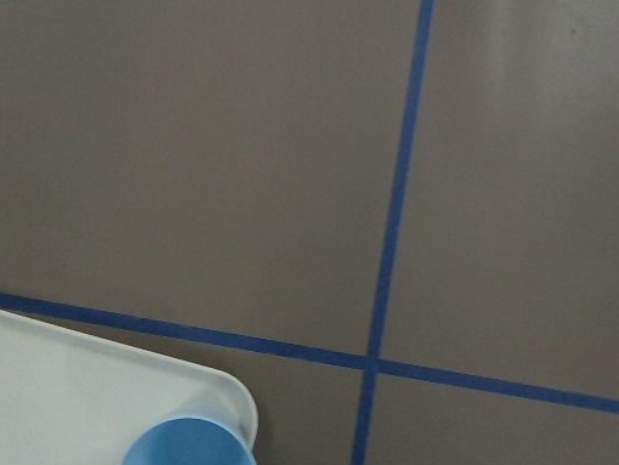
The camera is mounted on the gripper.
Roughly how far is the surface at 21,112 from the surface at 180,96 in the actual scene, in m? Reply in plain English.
Straight line: 0.112 m.
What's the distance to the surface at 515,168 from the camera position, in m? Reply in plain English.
Looks like 0.442 m.
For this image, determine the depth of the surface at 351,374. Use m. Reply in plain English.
Around 0.410 m.
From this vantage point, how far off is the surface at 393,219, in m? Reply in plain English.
I'd estimate 0.426 m.
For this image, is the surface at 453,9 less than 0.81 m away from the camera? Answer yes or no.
yes
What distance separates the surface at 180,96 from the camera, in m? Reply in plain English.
Estimated at 0.418 m.
